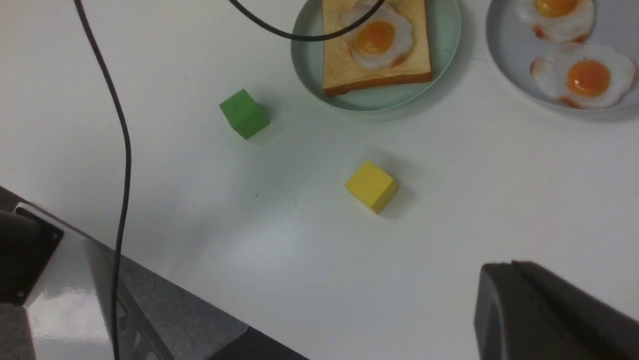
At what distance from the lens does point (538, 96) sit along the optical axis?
450 millimetres

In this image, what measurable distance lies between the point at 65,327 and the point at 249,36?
15.75 inches

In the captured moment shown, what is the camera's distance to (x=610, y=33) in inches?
17.72

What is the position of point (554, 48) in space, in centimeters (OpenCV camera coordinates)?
(22.5, -13.9, 45.5)

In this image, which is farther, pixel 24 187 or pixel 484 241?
pixel 24 187

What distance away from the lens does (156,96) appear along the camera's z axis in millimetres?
574

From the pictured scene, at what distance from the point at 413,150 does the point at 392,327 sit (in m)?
0.177

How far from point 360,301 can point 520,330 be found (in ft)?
1.197

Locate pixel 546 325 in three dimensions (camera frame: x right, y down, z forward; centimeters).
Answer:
(4.1, 2.6, 8.6)

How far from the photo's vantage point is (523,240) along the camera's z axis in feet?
1.375

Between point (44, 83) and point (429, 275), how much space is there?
0.573 meters

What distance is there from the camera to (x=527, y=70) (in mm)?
460

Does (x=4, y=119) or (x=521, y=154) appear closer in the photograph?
(x=521, y=154)

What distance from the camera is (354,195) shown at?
0.451 metres

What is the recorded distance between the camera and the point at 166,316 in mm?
1297

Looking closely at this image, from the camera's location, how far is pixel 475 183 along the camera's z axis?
17.51 inches

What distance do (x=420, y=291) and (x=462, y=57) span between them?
0.250 meters

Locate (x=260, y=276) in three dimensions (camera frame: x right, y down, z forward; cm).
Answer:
(-7.1, 9.2, 47.3)

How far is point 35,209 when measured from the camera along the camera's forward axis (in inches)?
21.96

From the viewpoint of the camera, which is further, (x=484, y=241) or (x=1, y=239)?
(x=1, y=239)

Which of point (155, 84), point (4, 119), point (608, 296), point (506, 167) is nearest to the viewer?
point (608, 296)

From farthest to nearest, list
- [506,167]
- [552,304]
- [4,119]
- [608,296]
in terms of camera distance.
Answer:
[4,119] → [506,167] → [608,296] → [552,304]

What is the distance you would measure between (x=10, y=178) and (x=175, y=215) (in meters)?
0.258
